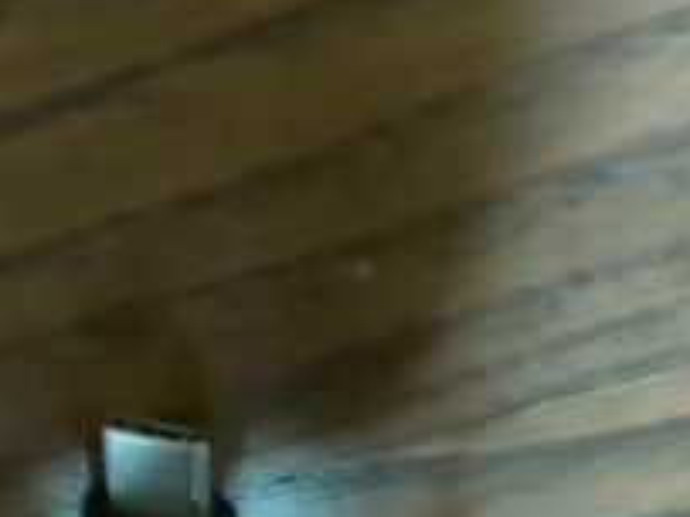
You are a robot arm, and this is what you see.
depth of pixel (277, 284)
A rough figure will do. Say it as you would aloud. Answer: eight centimetres
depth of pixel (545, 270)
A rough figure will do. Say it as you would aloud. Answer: eight centimetres
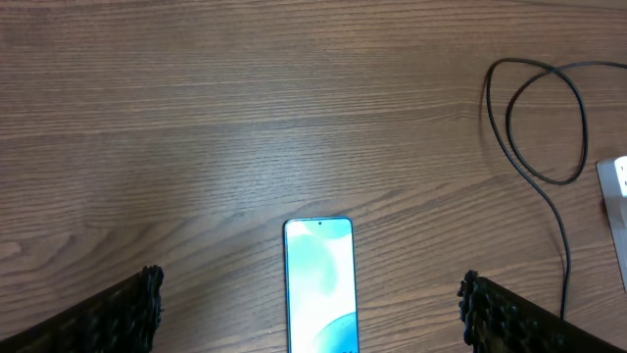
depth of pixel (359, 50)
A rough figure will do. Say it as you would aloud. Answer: thirty-nine centimetres
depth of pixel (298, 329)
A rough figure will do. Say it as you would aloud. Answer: thirty-two centimetres
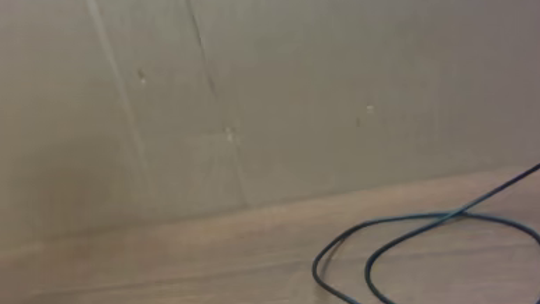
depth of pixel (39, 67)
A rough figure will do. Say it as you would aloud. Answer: sixty-four centimetres
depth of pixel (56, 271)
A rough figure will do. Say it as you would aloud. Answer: sixty-three centimetres
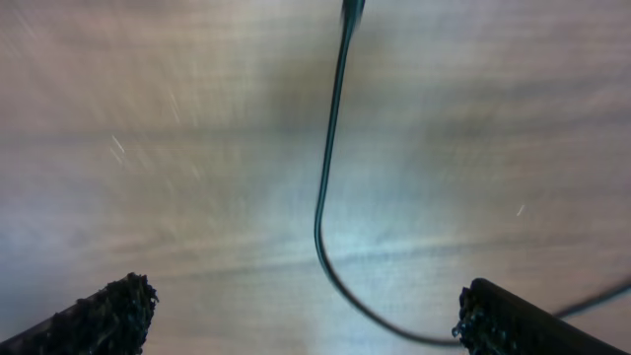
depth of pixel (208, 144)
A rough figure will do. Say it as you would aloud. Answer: twenty-three centimetres
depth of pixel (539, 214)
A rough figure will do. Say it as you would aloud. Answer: twenty-two centimetres
